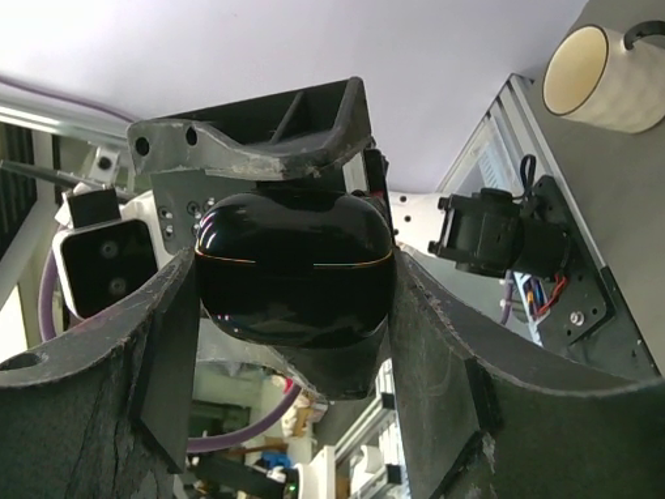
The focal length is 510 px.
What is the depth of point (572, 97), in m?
0.488
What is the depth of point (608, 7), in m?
0.587
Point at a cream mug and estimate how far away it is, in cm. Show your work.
Pixel: (610, 80)
Edge pixels: (612, 30), (612, 129)
Span in the image = 129 − 30 = 99 px
Physical span ≈ 9.4 cm
Distance = focal length × physical span / span in the image = 510 × 9.4 / 99 = 48.4 cm
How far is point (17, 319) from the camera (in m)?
4.294
